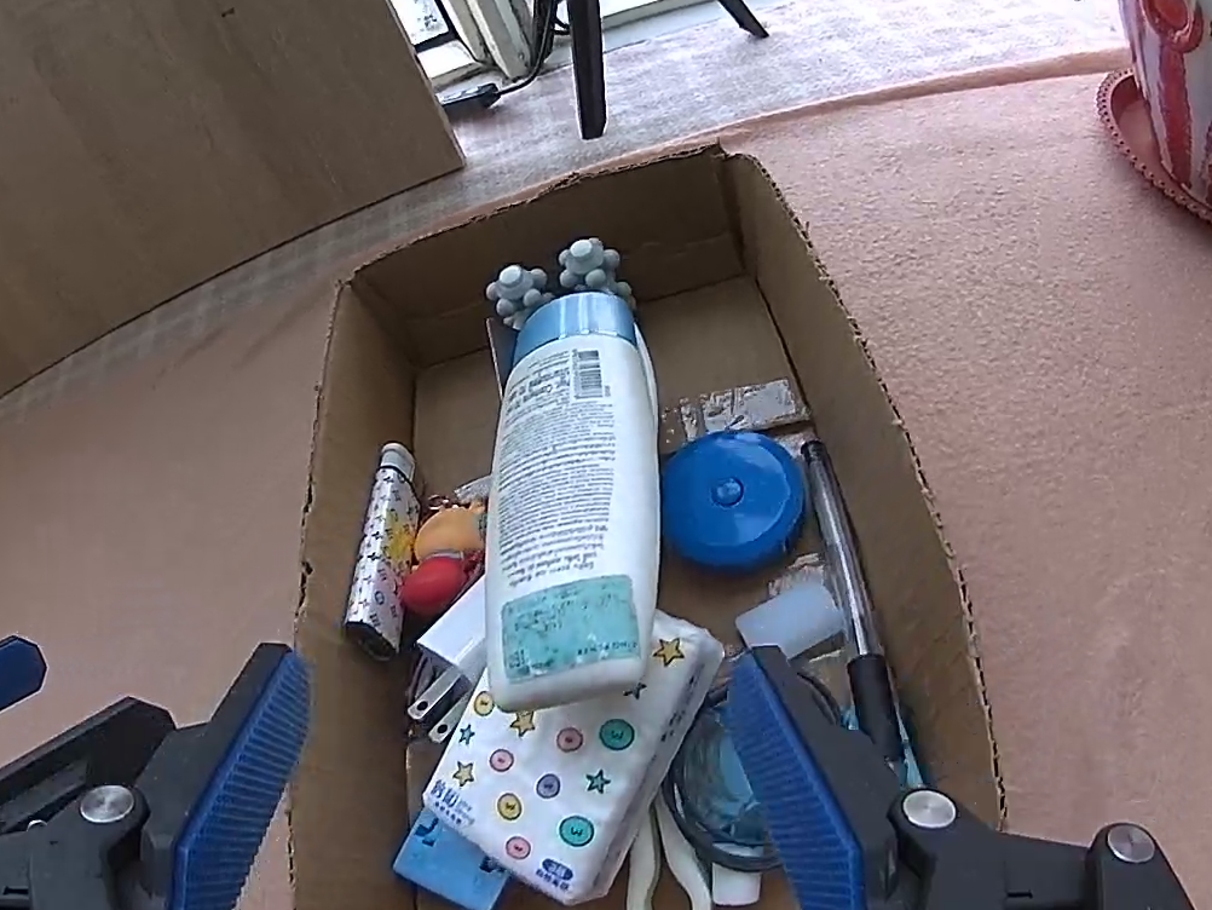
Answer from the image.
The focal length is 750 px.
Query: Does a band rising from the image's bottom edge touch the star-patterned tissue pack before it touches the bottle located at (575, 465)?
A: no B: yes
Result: B
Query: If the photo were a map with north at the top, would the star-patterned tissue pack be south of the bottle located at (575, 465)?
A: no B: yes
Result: B
